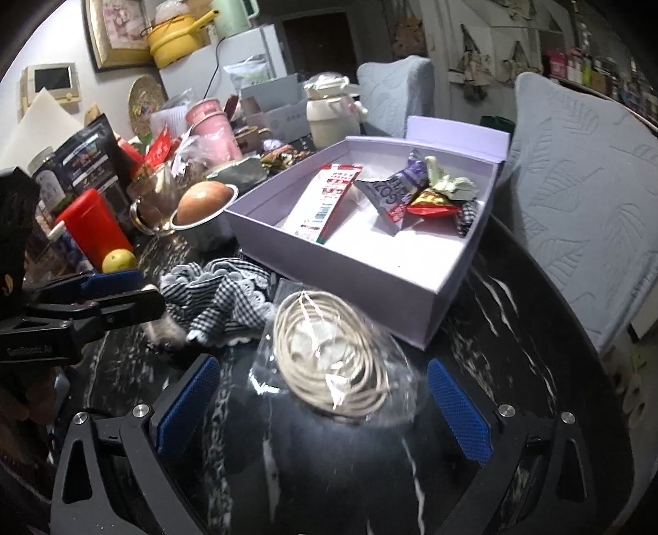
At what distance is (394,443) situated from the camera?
0.124m

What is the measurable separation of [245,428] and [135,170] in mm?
472

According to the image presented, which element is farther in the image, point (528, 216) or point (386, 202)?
point (528, 216)

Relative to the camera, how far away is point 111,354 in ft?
0.697

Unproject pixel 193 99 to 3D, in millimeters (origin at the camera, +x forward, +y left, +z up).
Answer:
(453, 328, 456)

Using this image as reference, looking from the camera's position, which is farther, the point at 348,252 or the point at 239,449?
the point at 348,252

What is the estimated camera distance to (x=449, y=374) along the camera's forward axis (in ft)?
0.290

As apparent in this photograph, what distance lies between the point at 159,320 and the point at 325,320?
13.5 cm

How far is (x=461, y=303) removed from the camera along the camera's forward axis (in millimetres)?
180

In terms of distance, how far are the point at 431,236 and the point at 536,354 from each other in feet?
0.490

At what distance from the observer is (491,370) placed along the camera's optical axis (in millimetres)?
137

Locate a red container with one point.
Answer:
[93,226]

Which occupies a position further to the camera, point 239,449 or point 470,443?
point 239,449

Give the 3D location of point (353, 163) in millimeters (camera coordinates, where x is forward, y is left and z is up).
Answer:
(359, -45, 182)

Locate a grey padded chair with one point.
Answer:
[583, 176]

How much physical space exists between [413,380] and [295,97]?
769mm

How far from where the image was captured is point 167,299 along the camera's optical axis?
0.571 ft

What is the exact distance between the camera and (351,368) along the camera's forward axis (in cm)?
14.5

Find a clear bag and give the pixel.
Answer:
(333, 358)

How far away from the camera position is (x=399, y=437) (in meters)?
0.126
